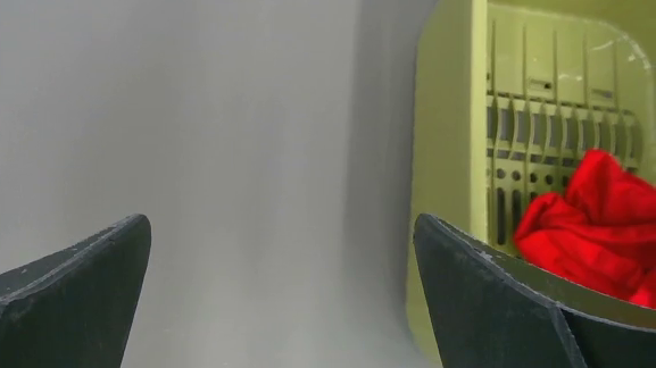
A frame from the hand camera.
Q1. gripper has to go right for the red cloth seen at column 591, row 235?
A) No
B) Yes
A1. B

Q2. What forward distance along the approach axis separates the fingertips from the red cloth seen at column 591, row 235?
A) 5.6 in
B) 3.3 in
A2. B

